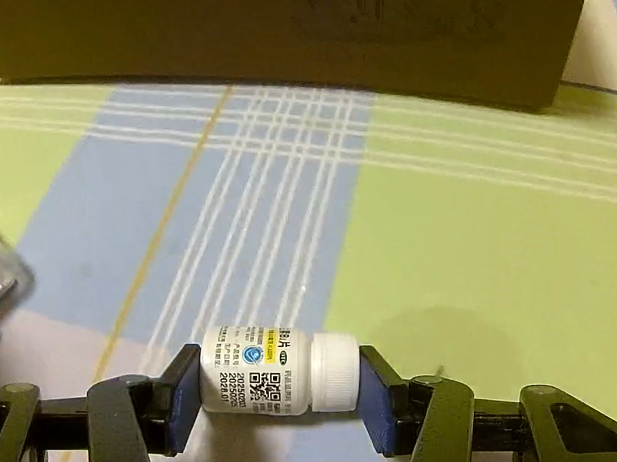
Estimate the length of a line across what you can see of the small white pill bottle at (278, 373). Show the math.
True size ≈ 2.4 cm
Edge pixels: (277, 415), (281, 328)
Apparent size = sqrt((281 - 277)^2 + (415 - 328)^2) = 87 px
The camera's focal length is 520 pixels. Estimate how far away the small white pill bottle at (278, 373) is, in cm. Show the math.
Distance from the camera = focal length * true size / apparent size = 520 * 2.4 / 87 = 14.3 cm
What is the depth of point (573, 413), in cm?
7.6
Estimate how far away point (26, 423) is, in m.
0.075
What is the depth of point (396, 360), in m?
0.179
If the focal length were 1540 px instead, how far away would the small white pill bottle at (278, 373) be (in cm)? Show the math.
Distance from the camera = focal length * true size / apparent size = 1540 * 2.4 / 87 = 42.5 cm
